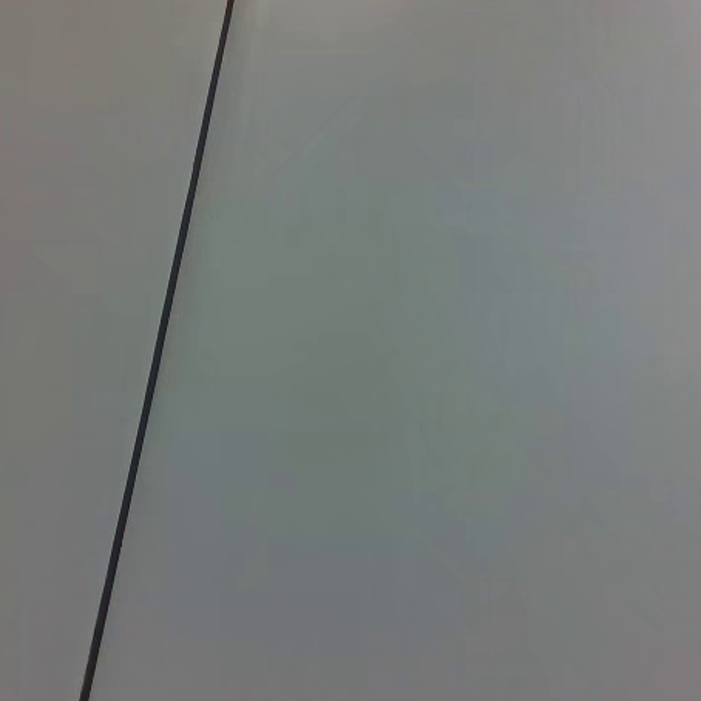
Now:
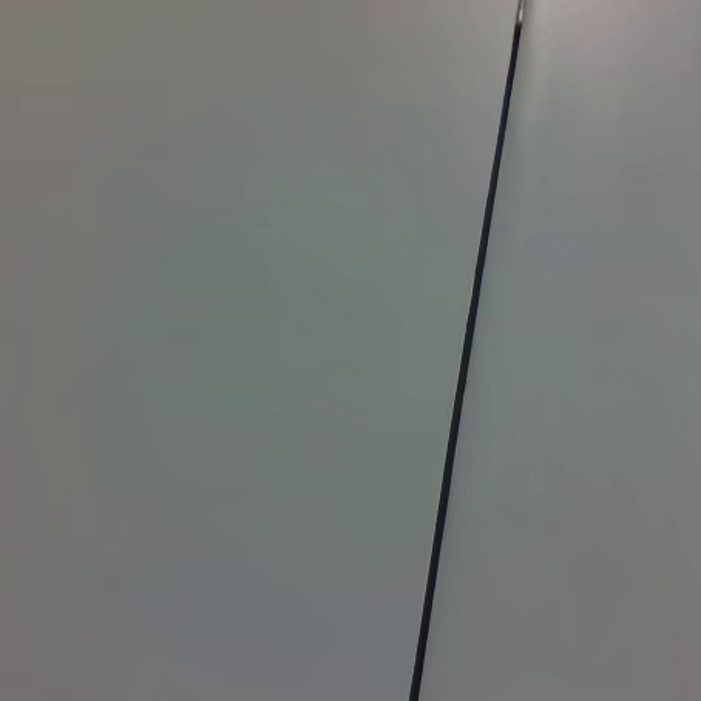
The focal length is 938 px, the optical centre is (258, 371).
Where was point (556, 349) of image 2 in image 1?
[261, 238]
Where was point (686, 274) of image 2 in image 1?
[375, 175]
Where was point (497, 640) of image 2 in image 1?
[192, 493]
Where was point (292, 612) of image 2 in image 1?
[4, 474]
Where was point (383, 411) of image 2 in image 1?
[101, 289]
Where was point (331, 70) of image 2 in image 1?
out of view
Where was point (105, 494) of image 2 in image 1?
out of view
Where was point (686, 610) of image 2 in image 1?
[349, 464]
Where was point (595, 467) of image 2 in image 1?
[286, 343]
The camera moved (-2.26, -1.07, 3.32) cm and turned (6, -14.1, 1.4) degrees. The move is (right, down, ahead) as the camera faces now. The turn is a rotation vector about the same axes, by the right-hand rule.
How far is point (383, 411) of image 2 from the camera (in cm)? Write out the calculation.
In image 1: (101, 289)
Lens distortion: small
Without the rotation = (101, 289) rotated by (-6, 14.1, -1.4) degrees = (333, 389)
Parallax in x = 333 − 383 = -50 px
Pixels from centre = 333 − 258 = 75 px
Depth = (focal length × move right − pixels from centre × move ahead) / parallax = (938 × (-2.26) − 75 × 3.32) / (-50) = (-2119.88 − 249) / (-50) = -2368.88 / (-50) = 47.4 cm
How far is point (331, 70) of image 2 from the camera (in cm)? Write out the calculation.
In image 1: out of view, so can't triangulate
Estimated depth ≈ 59.8 cm
